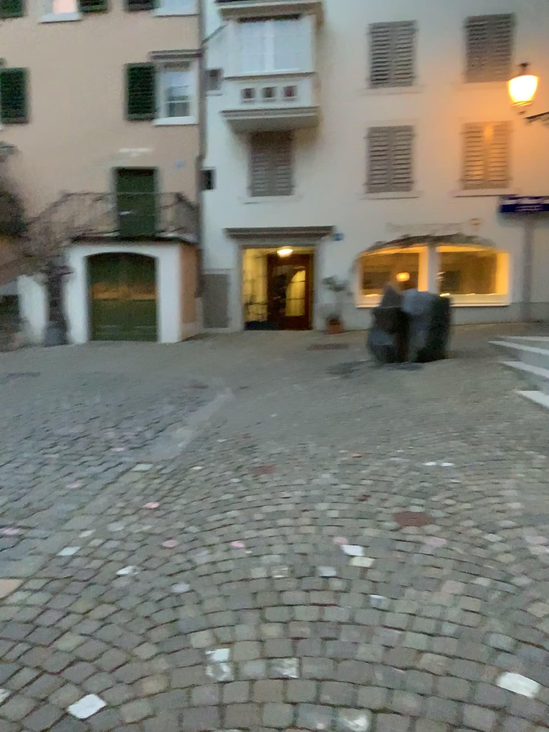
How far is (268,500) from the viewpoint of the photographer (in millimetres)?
3521

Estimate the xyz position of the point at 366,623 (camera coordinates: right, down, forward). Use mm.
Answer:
(340, 975, 2230)

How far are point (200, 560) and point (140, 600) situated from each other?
1.30 feet

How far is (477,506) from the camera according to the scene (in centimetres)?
330

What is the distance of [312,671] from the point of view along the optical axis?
1.98m

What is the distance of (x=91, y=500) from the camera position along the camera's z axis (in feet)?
11.8

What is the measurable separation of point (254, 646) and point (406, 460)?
2299 millimetres

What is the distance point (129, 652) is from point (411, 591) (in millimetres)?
1113

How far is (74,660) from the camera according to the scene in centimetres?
206

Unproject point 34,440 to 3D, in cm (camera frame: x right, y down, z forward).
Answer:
(-194, 67, 492)

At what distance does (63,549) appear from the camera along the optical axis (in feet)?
9.63

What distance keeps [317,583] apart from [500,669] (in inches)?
31.2

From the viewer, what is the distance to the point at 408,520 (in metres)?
3.15

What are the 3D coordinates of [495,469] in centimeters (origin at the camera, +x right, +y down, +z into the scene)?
(142, 71, 390)

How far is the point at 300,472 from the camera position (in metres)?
4.03

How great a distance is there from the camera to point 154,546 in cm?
293

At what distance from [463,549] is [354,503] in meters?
0.75
